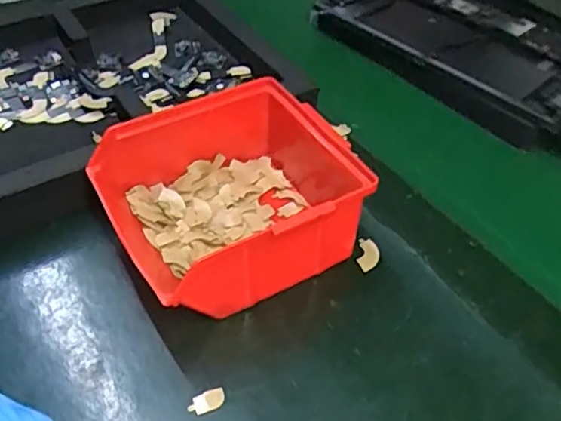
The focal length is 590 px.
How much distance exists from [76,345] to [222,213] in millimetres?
118

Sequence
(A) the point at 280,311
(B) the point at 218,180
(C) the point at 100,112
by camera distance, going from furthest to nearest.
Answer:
1. (C) the point at 100,112
2. (B) the point at 218,180
3. (A) the point at 280,311

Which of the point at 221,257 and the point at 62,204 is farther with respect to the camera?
the point at 62,204

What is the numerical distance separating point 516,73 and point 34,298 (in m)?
0.412

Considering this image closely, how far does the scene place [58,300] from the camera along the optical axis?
13.15 inches

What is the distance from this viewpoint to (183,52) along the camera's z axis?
1.601 feet

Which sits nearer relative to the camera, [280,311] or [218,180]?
[280,311]

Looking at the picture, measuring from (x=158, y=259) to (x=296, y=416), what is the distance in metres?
0.117

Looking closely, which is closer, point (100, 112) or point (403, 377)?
point (403, 377)

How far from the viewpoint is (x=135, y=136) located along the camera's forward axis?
351mm

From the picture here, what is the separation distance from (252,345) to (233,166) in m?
0.135

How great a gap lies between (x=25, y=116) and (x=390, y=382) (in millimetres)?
316

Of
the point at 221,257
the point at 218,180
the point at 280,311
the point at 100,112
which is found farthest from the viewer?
the point at 100,112

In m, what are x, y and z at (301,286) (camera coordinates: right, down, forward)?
(0.013, 0.045, 0.350)

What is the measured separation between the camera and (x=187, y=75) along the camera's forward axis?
1.533ft

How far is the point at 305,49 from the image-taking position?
0.554m

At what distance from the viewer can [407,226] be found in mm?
382

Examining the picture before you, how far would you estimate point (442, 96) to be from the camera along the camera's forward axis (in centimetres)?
49.0

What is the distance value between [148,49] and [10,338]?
26.2 cm

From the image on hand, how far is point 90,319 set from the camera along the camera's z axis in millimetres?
327

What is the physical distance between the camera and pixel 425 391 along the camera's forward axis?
0.305 metres

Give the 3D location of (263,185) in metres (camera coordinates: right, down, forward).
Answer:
(-0.012, -0.017, 0.399)

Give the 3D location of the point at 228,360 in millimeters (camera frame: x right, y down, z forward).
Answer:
(-28, 81, 315)
